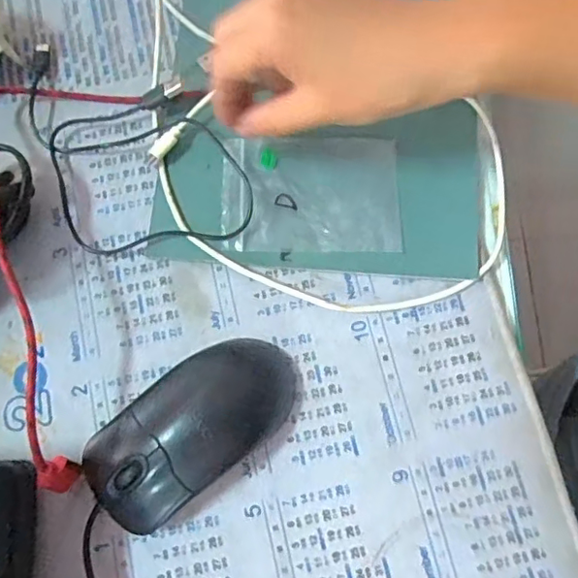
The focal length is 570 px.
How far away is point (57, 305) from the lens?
1.040ft

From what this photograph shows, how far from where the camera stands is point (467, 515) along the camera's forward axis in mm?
289

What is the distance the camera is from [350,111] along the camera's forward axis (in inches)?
10.21

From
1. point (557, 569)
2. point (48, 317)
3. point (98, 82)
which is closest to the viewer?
point (557, 569)

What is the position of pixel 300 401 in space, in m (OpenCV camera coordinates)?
(0.006, 0.060, 0.303)

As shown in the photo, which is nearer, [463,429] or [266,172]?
[463,429]

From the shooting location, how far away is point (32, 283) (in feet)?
1.043

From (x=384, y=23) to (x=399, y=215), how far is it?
0.362ft

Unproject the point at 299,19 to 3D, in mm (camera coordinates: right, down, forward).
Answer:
(4, -115, 242)

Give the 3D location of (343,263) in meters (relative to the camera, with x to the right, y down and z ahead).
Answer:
(0.031, -0.014, 0.319)

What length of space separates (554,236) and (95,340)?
120.6cm

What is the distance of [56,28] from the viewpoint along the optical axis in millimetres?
362

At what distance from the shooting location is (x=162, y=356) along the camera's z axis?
0.309 meters

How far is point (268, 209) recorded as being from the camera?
32.6 cm

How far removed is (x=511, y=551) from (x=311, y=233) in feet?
0.638

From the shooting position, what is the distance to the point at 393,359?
1.013 feet

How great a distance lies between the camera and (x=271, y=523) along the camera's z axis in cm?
28.8

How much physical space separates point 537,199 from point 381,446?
1.105 m

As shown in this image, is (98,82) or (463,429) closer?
(463,429)

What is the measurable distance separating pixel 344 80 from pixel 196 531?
0.754 feet

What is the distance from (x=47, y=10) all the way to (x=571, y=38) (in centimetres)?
31.0

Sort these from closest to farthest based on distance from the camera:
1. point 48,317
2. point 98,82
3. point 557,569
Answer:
1. point 557,569
2. point 48,317
3. point 98,82
